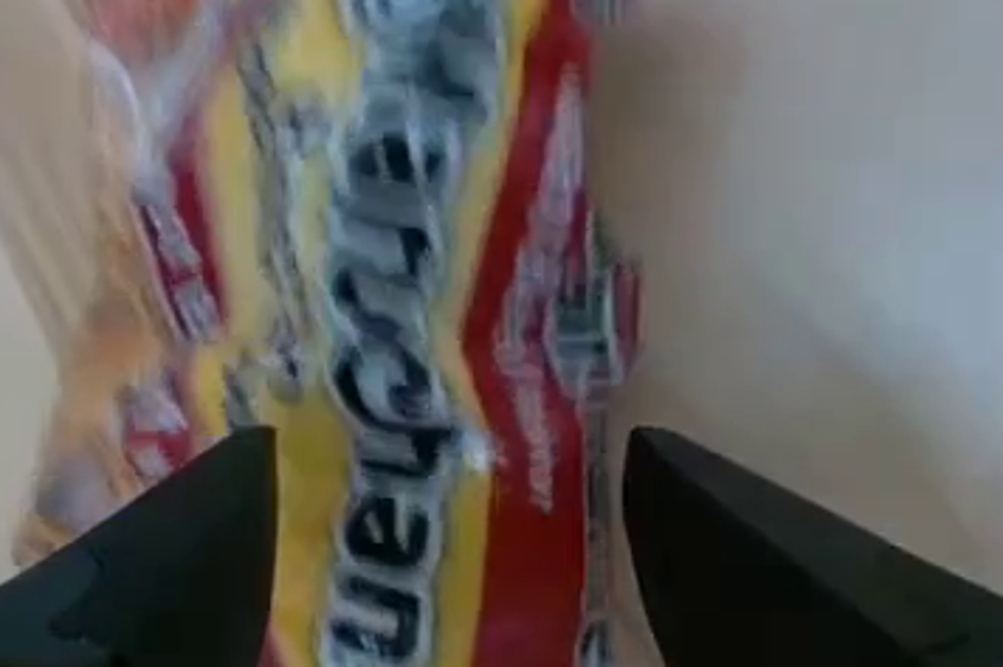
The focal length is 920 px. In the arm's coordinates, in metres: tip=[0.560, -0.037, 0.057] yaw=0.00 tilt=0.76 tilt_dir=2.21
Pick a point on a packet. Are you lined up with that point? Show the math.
Packet: at (404, 420)
Spot straight below the gripper: (472, 471)
Gap right in the image ≈ -0.008 m
Gap up in the image ≈ 0.006 m
Image right, in the arm's axes = (cos(yaw), sin(yaw)) = (cos(0.00), sin(0.00)) = (1.000, 0.000)
Image up, in the arm's axes = (-sin(yaw), cos(yaw)) = (0.000, 1.000)
Move = gap right × image right + gap up × image up = -0.008 × (1.000, 0.000) + 0.006 × (0.000, 1.000) = (-0.008, 0.006) m
New position = tip + move = (0.560, -0.037) + (-0.008, 0.006) = (0.552, -0.031) m
Length of the move = √((-0.008)² + 0.006²) = 0.010 m
Lined up (within 0.02 m)? 0.010 < 0.02, so yes
